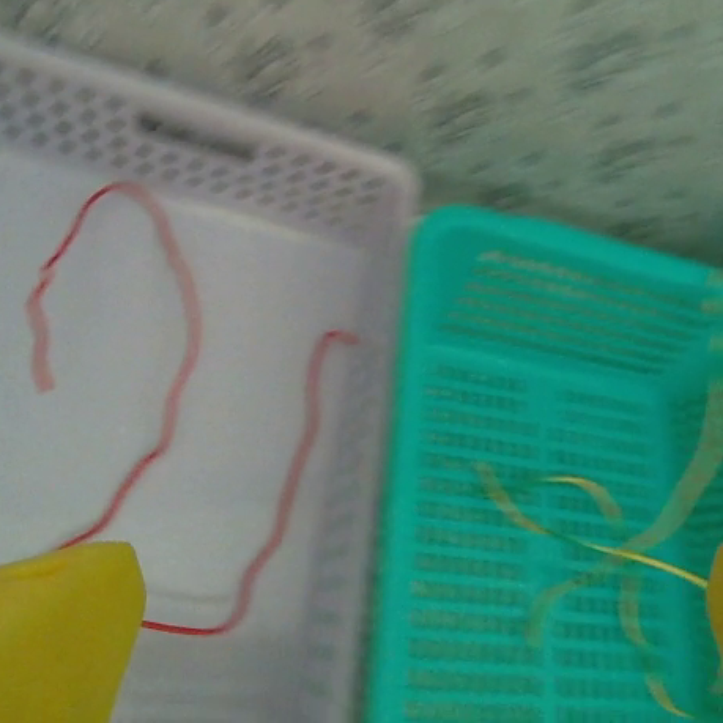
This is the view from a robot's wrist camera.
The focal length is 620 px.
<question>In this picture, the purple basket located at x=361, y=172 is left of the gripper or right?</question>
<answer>Going by the photo, left.</answer>
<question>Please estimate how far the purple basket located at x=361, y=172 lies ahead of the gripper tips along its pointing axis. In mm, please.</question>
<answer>That'd be 306 millimeters.</answer>
